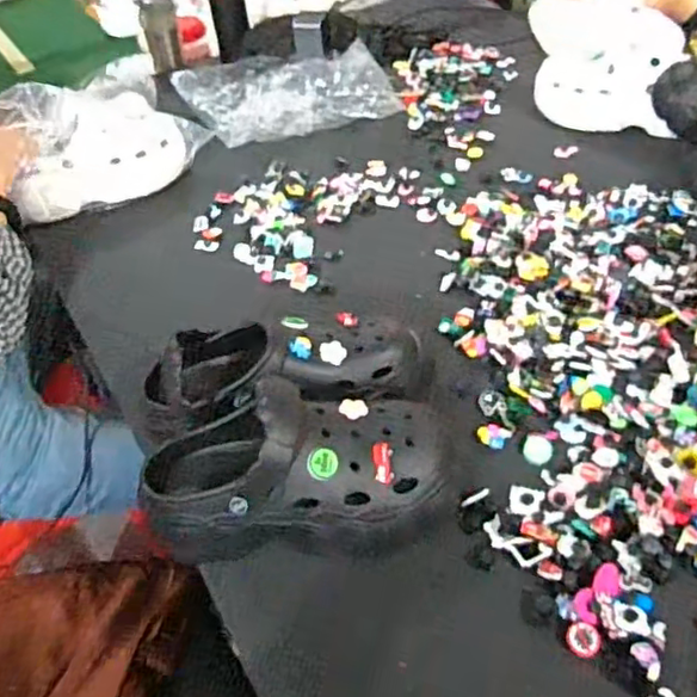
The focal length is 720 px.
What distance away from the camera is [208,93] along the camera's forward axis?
1.21 m

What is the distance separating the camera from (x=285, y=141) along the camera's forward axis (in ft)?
3.69

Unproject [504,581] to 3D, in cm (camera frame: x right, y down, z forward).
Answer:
(12.8, 19.0, 59.0)

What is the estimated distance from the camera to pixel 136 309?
86.7cm

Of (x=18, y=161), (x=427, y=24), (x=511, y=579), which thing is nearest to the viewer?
(x=511, y=579)

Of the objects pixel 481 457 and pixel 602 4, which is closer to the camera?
pixel 481 457

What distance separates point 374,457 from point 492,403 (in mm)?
172

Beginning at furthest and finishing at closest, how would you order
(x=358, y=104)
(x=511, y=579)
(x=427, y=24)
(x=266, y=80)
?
1. (x=427, y=24)
2. (x=266, y=80)
3. (x=358, y=104)
4. (x=511, y=579)

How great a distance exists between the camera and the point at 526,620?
22.45 inches

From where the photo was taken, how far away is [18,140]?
970 mm

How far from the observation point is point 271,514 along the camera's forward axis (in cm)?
58.8

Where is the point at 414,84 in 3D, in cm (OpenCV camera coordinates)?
(11.3, -44.6, 121.1)

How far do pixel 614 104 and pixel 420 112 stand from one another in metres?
0.29

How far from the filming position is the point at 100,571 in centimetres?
99.9

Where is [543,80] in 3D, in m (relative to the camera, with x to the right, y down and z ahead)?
(0.294, -0.403, 1.072)

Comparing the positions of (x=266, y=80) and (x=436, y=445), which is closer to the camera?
(x=436, y=445)

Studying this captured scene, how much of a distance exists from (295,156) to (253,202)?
0.404ft

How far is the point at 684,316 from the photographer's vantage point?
2.443 feet

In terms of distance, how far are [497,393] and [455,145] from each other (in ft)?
1.65

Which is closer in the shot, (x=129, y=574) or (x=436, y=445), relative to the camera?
(x=436, y=445)

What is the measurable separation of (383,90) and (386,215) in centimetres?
25.1

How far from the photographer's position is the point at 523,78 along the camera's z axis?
119.1cm

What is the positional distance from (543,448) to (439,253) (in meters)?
0.31
